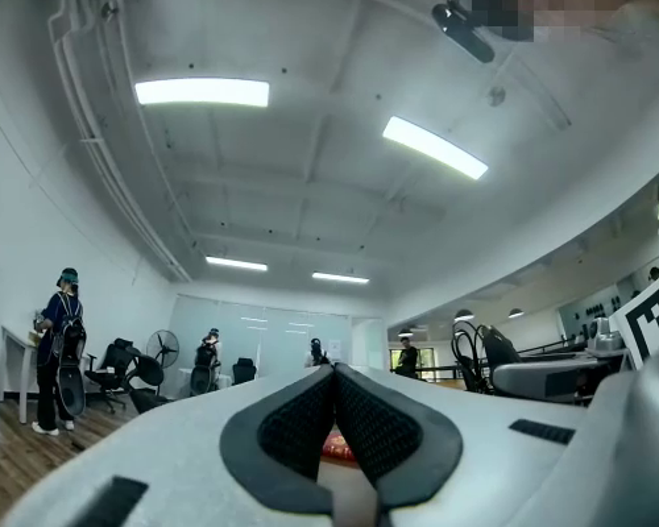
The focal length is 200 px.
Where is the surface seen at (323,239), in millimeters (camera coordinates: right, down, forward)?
(-129, -539, 4367)

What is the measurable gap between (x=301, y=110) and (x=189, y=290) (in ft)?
14.617

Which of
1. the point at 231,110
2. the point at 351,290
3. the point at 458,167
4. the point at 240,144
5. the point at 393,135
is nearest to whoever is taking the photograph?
the point at 393,135

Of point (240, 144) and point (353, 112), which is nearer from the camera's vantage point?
point (353, 112)

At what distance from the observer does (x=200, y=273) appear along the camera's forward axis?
4.436m

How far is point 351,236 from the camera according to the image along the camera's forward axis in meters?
4.292

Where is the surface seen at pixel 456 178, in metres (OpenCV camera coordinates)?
(2.120, -1.422, 2.876)

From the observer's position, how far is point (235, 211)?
3624 millimetres

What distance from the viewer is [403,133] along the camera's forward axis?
1.440 meters

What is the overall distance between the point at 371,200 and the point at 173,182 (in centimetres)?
347.0

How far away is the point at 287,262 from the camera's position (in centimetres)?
502.9

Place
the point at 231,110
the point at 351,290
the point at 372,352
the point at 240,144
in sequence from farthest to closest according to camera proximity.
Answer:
the point at 351,290 > the point at 372,352 > the point at 240,144 > the point at 231,110

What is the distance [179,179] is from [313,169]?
7.058 ft

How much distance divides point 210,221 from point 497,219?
5345 millimetres

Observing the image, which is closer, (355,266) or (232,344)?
(232,344)

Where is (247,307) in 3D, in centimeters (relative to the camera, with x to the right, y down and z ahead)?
(-191.2, 102.7, 436.5)

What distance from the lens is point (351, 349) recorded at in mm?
4499

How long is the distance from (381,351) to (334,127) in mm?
4851

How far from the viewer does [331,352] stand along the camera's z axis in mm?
4368

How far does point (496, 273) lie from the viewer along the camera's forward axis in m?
2.530

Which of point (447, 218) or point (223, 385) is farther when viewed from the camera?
point (447, 218)

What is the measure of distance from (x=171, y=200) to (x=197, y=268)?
2.042 meters

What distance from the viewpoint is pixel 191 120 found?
6.557 feet
